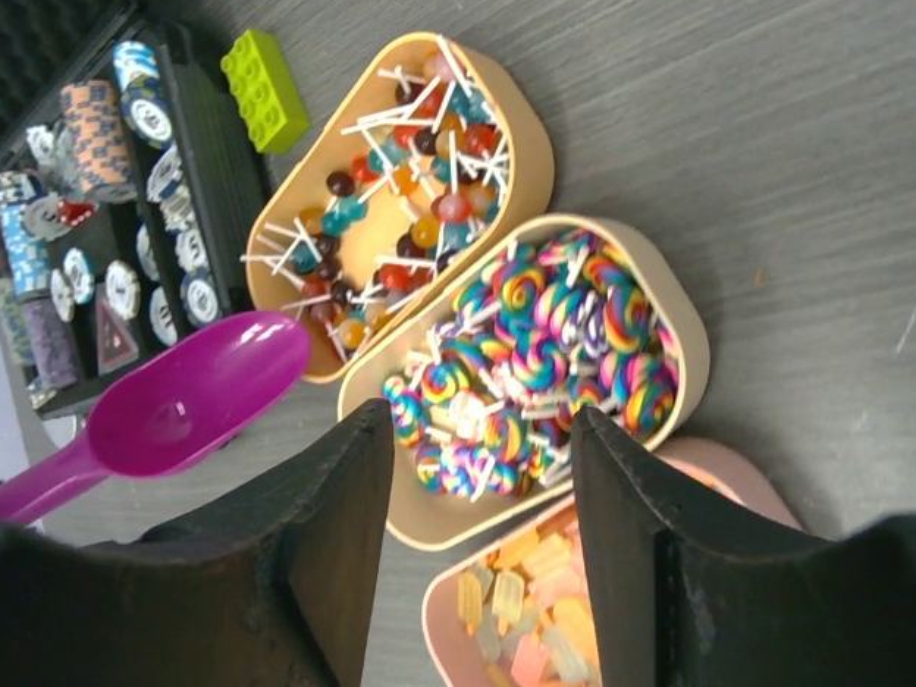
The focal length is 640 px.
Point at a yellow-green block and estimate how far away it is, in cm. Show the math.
Pixel: (251, 63)
Opposite edges: (241, 35), (288, 149)
Size in the image = sqrt((288 - 241)^2 + (149 - 35)^2) = 123 px
Actual size ≈ 6.9 cm
Depth = focal length * actual size / size in the image = 640 * 6.9 / 123 = 35.9 cm
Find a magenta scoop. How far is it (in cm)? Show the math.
Pixel: (187, 400)
Opposite edges: (110, 386), (164, 475)
Size in the image = sqrt((164 - 110)^2 + (475 - 386)^2) = 104 px
Actual size ≈ 5.5 cm
Depth = focal length * actual size / size in the image = 640 * 5.5 / 104 = 33.8 cm
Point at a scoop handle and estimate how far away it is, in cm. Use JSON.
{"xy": [66, 474], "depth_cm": 31.3}
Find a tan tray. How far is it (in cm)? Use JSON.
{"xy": [373, 235], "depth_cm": 35.5}
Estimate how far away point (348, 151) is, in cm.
33.5
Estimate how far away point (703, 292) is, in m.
0.26
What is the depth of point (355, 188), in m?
0.35
